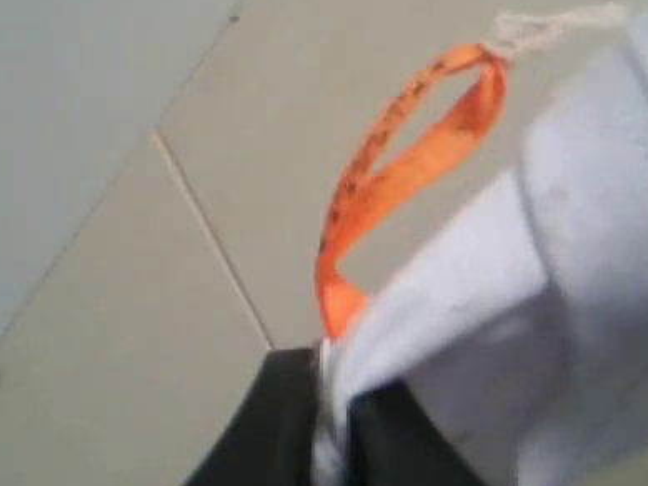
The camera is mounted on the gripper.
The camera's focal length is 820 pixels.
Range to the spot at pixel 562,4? 450 millimetres
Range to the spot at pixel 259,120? 614 millimetres
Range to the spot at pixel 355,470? 89 millimetres
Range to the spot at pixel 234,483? 83 millimetres
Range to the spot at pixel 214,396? 637 millimetres
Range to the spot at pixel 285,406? 98 millimetres
